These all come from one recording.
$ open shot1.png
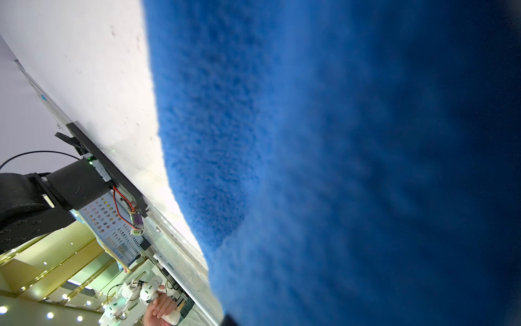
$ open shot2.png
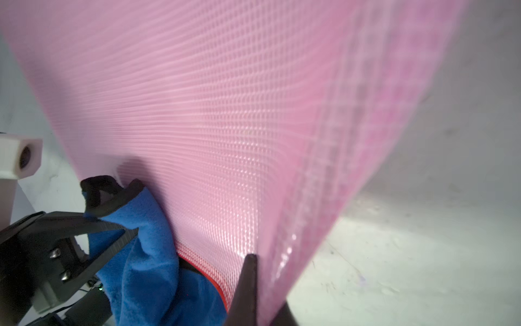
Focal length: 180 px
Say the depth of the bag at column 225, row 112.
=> Around 91 mm.
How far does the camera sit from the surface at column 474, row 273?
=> It's about 88 mm away.
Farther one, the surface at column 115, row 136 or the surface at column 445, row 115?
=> I'd go with the surface at column 115, row 136.
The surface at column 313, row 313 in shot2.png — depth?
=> I'd say 145 mm.
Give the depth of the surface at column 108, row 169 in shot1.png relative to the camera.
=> Its depth is about 285 mm.
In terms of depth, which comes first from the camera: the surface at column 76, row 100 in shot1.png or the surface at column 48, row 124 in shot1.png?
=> The surface at column 76, row 100 in shot1.png sits closer.
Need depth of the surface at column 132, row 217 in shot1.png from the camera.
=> Approximately 325 mm.
